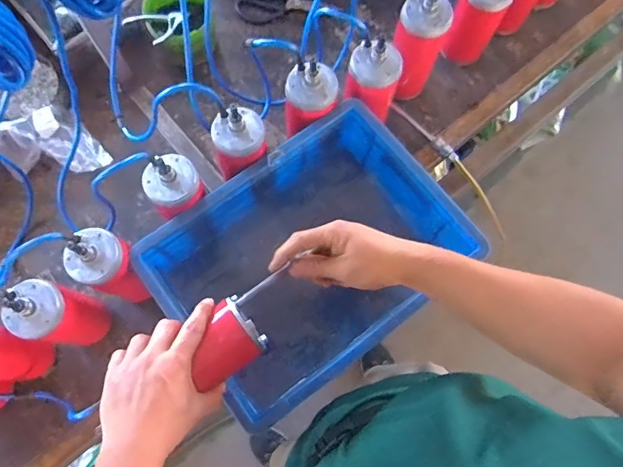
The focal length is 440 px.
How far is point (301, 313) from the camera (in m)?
0.580
